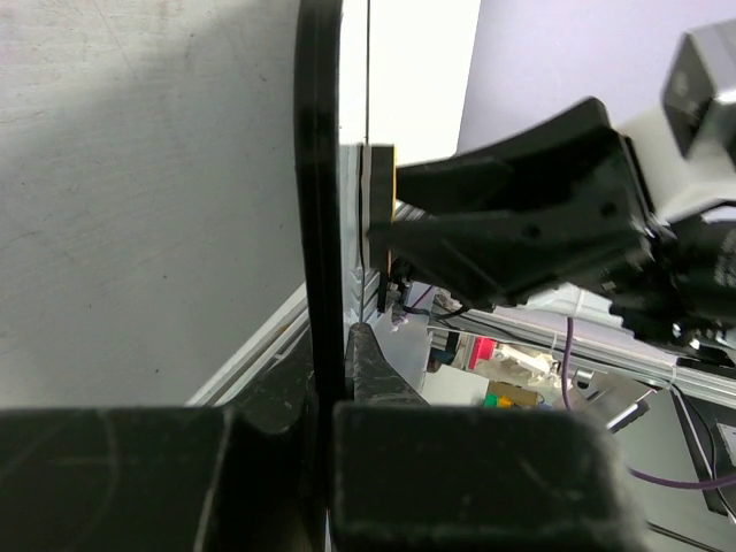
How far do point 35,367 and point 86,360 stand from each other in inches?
0.78

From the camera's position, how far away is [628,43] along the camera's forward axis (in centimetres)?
63.5

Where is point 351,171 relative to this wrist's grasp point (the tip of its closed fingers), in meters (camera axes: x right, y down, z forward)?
(0.001, -0.071, 0.076)

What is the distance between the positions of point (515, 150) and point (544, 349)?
0.727m

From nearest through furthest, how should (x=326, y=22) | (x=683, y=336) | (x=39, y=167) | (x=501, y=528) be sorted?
(x=501, y=528)
(x=326, y=22)
(x=39, y=167)
(x=683, y=336)

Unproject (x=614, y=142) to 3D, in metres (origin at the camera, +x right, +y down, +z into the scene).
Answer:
(0.127, -0.069, 0.222)

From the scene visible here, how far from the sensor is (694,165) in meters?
0.198

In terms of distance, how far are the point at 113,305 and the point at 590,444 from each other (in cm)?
18.1

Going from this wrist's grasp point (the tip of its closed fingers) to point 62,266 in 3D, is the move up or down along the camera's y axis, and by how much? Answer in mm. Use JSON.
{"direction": "up", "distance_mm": 22}

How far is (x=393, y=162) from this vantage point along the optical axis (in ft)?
0.748

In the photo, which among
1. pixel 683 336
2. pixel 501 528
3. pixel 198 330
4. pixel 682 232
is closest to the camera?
pixel 501 528

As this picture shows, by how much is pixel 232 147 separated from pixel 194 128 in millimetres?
28

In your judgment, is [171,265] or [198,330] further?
[198,330]

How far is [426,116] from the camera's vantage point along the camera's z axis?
1.718ft

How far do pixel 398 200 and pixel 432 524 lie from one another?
24.8cm

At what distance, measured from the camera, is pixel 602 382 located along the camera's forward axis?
998 mm

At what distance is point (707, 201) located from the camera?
20.5 cm

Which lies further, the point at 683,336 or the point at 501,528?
the point at 683,336

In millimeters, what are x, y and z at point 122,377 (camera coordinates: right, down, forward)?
(-100, 41, 189)

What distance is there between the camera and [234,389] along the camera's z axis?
0.904 feet

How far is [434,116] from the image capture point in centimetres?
55.8

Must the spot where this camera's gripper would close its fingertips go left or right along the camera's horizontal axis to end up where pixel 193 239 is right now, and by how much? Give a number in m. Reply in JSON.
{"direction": "left", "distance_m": 0.071}

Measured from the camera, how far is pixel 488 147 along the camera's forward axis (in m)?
0.243

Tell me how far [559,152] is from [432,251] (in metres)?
0.082

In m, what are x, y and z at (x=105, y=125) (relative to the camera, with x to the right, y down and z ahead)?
(-0.087, -0.053, 0.152)

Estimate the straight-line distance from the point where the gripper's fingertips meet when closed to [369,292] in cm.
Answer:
34.1

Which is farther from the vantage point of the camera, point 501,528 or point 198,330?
point 198,330
